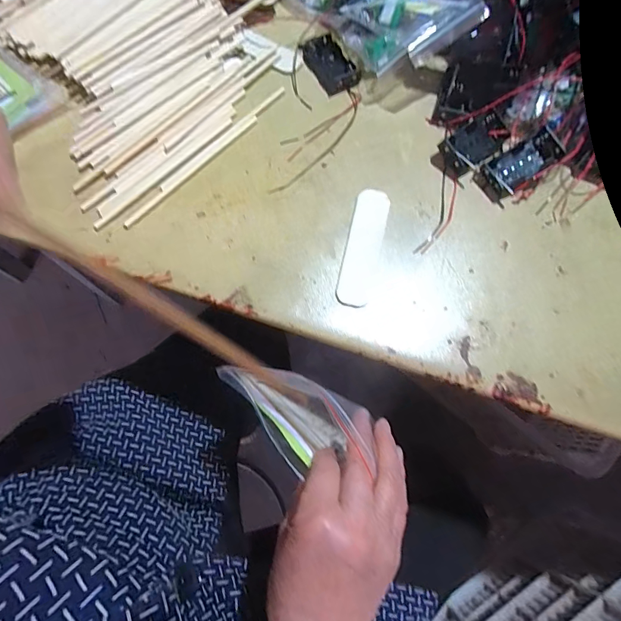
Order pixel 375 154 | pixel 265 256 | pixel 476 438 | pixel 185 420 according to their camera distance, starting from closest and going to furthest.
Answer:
pixel 265 256 < pixel 375 154 < pixel 185 420 < pixel 476 438

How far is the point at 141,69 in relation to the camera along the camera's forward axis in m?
0.353

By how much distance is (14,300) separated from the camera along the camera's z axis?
1.063 m

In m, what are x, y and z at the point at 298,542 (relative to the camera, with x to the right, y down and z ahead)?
(-0.007, 0.136, 0.229)

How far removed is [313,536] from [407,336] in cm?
14.9

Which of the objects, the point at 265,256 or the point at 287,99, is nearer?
the point at 265,256

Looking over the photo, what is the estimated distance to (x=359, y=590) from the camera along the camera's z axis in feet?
0.742

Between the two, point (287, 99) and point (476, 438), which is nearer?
point (287, 99)

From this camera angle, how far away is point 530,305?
1.002 feet

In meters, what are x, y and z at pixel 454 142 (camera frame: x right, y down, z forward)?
(0.126, -0.147, 0.342)

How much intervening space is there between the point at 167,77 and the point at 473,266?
31.7 cm

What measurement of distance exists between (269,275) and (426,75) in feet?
0.853

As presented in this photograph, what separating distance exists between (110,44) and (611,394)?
1.657 feet

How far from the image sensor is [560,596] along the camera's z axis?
1.556ft

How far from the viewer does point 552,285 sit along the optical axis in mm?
312

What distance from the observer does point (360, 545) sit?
0.228 m

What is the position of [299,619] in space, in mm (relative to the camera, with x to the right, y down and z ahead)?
(-6, 177, 223)

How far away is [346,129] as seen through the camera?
354 mm

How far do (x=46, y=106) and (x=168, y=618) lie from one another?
0.397 meters

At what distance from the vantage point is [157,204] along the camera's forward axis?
0.323m

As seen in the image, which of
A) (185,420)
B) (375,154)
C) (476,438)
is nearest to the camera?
(375,154)

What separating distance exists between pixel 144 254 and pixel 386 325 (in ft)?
0.641

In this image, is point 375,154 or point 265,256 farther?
point 375,154
